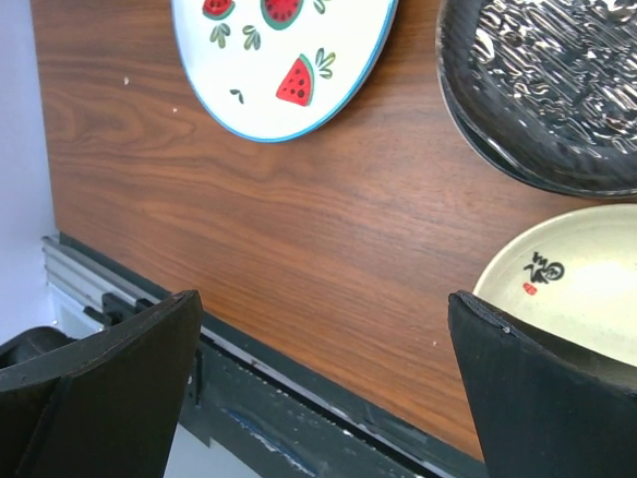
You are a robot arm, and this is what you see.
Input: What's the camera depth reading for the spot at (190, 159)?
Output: Around 16.1 in.
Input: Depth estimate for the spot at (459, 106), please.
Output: Around 8.6 in.
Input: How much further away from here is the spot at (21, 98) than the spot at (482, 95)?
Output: Around 14.5 in.
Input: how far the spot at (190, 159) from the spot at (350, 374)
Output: Around 9.6 in.
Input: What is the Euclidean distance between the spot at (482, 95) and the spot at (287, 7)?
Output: Around 6.2 in.
